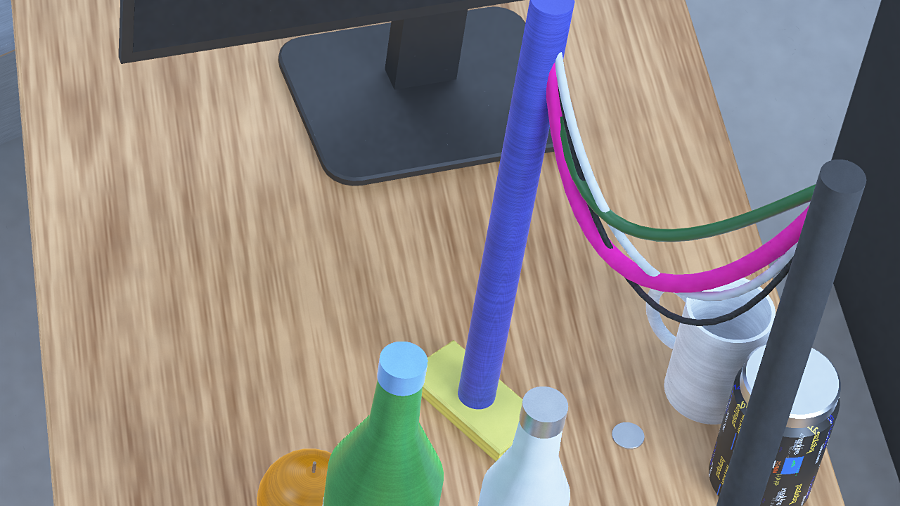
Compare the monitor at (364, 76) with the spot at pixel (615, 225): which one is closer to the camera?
spot at pixel (615, 225)

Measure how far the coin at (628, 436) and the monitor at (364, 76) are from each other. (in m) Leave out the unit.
0.41

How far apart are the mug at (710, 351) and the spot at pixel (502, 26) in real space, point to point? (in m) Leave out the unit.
0.44

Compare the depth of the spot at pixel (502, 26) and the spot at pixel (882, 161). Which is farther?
spot at pixel (882, 161)

